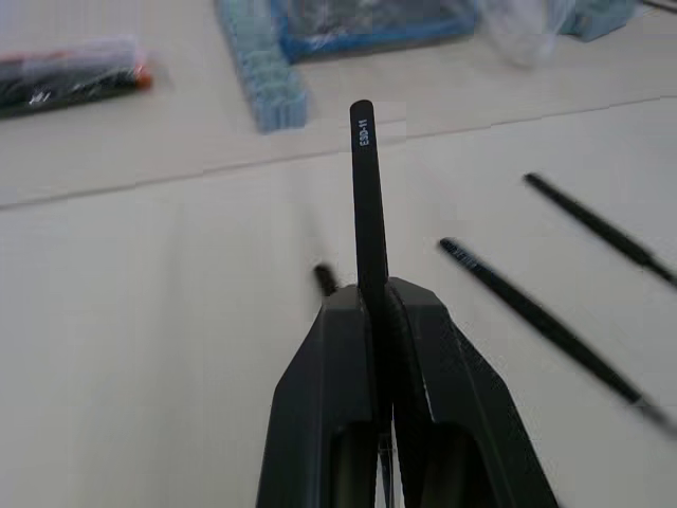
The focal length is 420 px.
The tweezers at (365, 200) appears at a camera distance of 10.0 cm.
Looking through the camera, the spot at (196, 280) is about 16.1 cm away.
From the lens, the spot at (483, 37) is about 29.2 cm away.
Between the spot at (574, 239) and the spot at (295, 109), the object deeper in the scene is the spot at (295, 109).
Measured from the camera, the spot at (367, 106) is 11.8 cm away.
The distance from the camera to the spot at (366, 170) is 10.5 cm.
The vector from the tweezers at (365, 200) to the spot at (483, 37) has a length of 25.6 cm.
